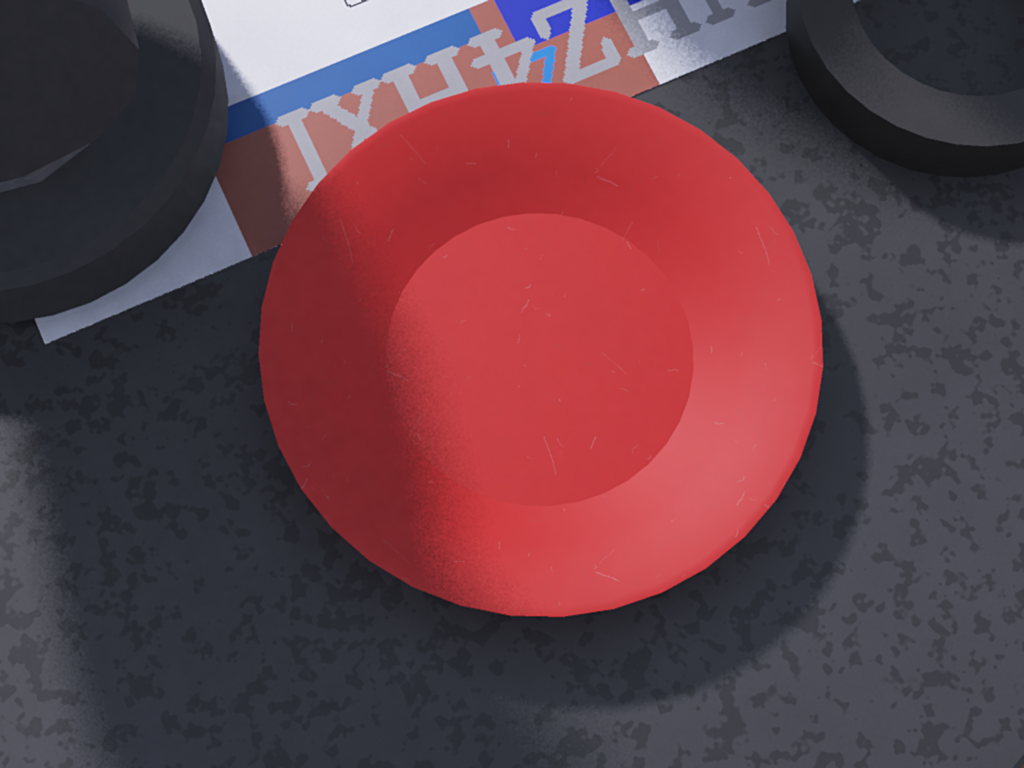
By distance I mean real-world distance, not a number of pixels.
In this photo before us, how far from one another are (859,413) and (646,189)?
0.318ft

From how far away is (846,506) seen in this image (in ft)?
1.778

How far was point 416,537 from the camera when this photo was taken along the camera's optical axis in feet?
1.710

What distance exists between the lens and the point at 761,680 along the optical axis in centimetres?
52.6

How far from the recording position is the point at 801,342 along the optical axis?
1.757 feet

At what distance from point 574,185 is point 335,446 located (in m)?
0.115

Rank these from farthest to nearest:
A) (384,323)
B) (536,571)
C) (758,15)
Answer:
1. (758,15)
2. (384,323)
3. (536,571)

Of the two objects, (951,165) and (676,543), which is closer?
(676,543)

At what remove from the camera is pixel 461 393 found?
1.795 ft

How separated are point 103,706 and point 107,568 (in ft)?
0.135

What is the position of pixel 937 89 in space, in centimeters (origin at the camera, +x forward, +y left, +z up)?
(55.7, -13.4, 9.3)

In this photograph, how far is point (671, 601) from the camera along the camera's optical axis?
1.747 feet

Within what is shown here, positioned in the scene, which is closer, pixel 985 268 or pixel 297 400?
pixel 297 400

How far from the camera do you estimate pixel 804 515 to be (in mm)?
541

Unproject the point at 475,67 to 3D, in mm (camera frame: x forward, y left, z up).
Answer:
(584, 12, 104)

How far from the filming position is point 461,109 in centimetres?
55.7

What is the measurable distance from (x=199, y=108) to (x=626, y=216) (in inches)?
5.40
